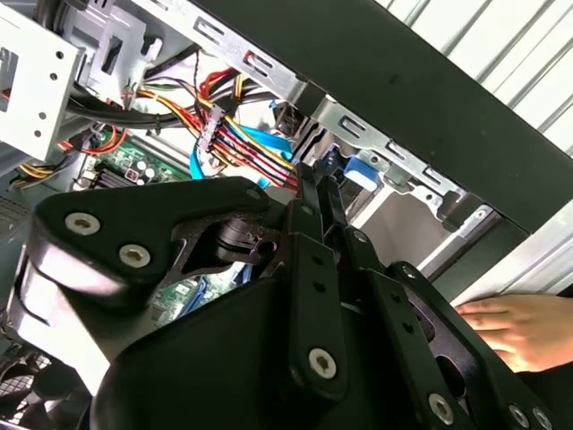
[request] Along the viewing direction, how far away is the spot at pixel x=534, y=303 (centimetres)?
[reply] 39.1 cm
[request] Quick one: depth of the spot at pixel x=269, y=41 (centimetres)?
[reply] 13.3 cm
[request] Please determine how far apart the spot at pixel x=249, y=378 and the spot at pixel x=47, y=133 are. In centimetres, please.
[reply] 16.0 cm
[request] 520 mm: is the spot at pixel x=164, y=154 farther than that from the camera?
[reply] no
